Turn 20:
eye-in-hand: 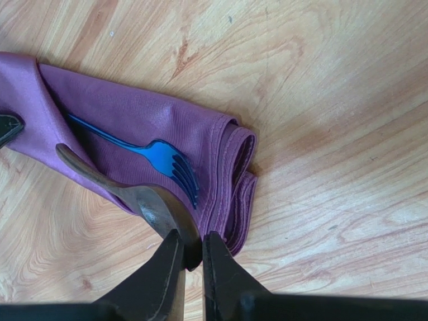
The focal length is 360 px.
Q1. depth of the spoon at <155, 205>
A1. 173 mm

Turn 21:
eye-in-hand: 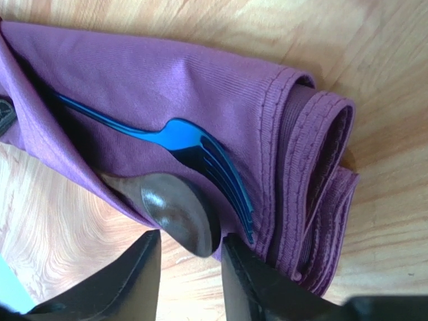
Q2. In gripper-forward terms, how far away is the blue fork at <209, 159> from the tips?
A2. 11 mm

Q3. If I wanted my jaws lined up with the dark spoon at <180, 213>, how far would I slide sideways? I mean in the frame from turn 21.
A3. left by 4 mm

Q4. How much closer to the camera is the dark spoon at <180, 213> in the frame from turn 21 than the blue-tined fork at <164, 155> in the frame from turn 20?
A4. 85 mm

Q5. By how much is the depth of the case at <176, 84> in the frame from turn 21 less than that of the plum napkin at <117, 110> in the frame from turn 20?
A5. 113 mm

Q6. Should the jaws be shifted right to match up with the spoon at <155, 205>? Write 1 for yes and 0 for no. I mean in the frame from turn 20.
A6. 0

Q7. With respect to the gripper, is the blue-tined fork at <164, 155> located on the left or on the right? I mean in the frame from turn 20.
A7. left

